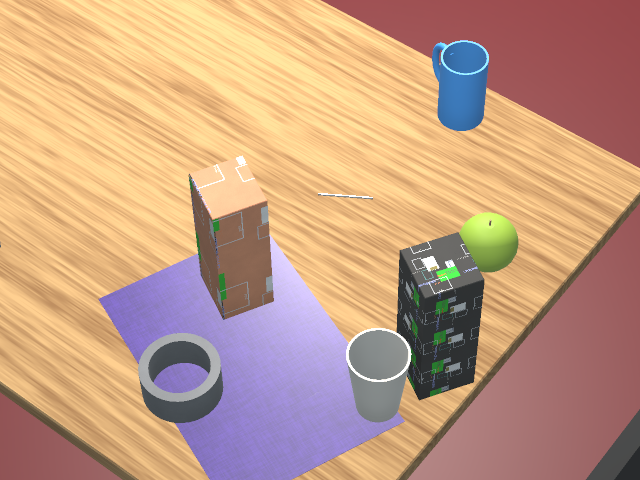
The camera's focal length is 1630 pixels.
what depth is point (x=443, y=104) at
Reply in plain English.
It's roughly 2.24 m from the lens.
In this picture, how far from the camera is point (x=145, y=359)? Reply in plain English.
1.98 m from the camera.
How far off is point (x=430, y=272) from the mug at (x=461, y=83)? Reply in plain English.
About 0.43 m, straight-line.
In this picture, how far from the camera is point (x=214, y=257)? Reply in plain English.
Close to 1.98 m.
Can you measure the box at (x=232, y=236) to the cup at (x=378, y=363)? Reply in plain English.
Around 0.23 m.
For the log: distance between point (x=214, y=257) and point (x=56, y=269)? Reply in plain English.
Straight line: 0.26 m.
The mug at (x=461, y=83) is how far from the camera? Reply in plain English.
2.19 m from the camera.
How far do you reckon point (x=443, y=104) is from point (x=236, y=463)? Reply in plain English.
Just about 0.61 m.
